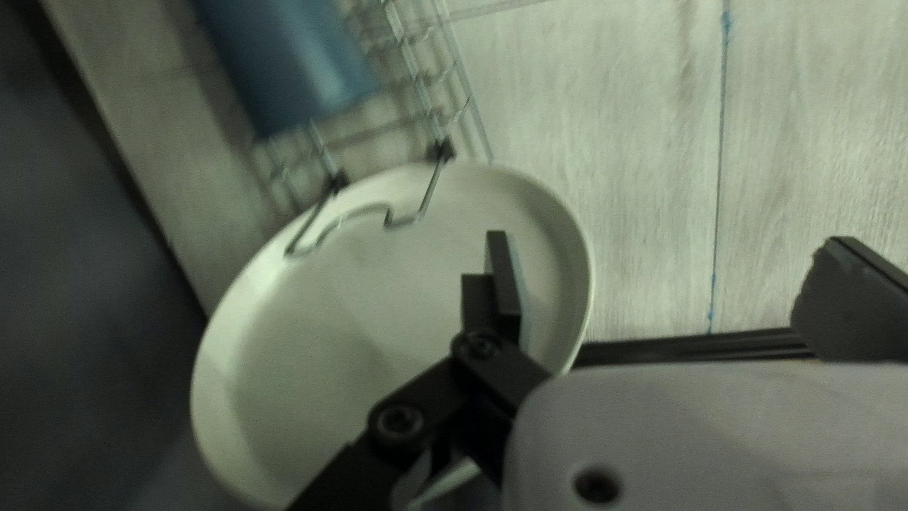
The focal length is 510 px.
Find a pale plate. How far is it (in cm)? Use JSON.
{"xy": [336, 321], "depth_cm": 33.4}
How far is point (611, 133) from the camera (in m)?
0.373
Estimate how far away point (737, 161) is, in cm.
37.2
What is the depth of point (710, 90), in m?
0.351
